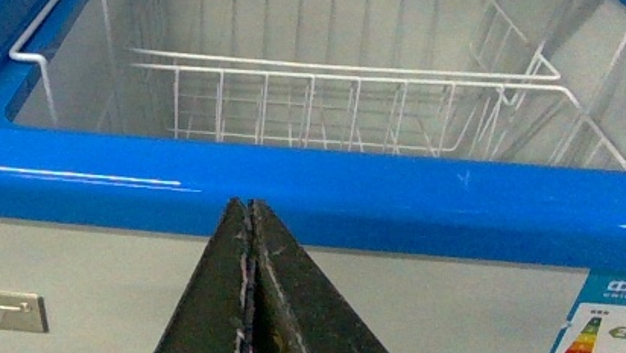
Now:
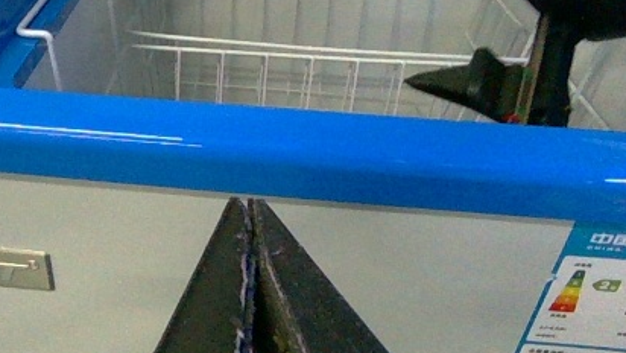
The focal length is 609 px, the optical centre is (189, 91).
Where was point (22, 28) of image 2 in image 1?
[15, 51]
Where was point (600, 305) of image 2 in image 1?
[617, 352]
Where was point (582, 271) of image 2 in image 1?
[598, 318]
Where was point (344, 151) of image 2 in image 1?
[349, 197]
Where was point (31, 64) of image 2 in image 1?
[24, 92]
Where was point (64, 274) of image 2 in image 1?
[58, 317]
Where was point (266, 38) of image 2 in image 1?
[267, 51]
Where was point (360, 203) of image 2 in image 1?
[367, 249]
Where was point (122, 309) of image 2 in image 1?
[119, 352]
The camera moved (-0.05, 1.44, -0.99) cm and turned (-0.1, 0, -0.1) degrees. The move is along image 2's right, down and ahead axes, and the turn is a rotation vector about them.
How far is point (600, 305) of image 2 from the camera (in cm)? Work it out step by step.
Same point in image 1: (617, 352)
Lens distortion: small
Without the rotation = (617, 352) rotated by (0.1, 0, 0.1) degrees = (616, 351)
Shift in y = 351 - 305 = 46 px
Pixels from centre = 351 - 91 = 260 px
Depth = (focal length * move down - pixels from centre * move ahead) / shift = (609 * 1.44 - 260 * (-0.99)) / 46 = (876.96 - (-257.4)) / 46 = 1134.36 / 46 = 24.7 cm
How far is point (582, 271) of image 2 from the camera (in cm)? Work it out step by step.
Same point in image 1: (598, 318)
Lens distortion: small
Without the rotation = (598, 318) rotated by (0.1, 0, 0.1) degrees = (597, 318)
Shift in y = 318 - 271 = 47 px
Pixels from centre = 318 - 91 = 227 px
Depth = (focal length * move down - pixels from centre * move ahead) / shift = (609 * 1.44 - 227 * (-0.99)) / 47 = (876.96 - (-224.73)) / 47 = 1101.69 / 47 = 23.4 cm
